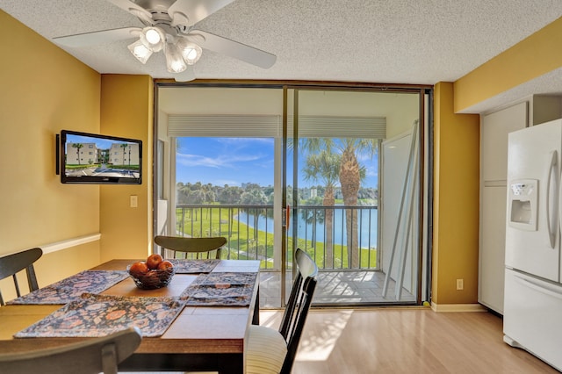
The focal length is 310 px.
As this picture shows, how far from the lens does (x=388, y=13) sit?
1868mm

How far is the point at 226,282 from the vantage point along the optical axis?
1.56 metres

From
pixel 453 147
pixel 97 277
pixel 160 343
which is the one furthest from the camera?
pixel 453 147

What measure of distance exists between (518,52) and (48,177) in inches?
142

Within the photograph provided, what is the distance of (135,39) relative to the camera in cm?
221

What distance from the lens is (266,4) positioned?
1.81m

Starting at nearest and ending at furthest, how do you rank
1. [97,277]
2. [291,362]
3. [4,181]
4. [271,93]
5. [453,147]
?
[291,362]
[97,277]
[4,181]
[453,147]
[271,93]

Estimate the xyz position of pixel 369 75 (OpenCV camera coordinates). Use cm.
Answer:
(84, -105, 289)

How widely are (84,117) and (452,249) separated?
145 inches

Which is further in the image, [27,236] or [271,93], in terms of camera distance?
[271,93]

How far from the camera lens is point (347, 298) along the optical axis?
3270 millimetres

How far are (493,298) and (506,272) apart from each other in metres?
0.58

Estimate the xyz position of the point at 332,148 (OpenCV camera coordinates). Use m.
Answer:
(0.56, -0.42, 3.36)

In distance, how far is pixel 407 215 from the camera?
339cm

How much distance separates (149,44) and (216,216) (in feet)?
10.5

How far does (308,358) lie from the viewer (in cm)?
220

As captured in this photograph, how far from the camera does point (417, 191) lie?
3.26m

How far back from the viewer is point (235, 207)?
4.37 meters

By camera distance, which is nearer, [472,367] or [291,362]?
[291,362]

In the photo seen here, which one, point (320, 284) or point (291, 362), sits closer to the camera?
point (291, 362)

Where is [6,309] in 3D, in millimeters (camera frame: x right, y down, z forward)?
(-1090, 487, 1214)

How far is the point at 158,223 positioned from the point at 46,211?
1.30m

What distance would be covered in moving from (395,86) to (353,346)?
8.08ft
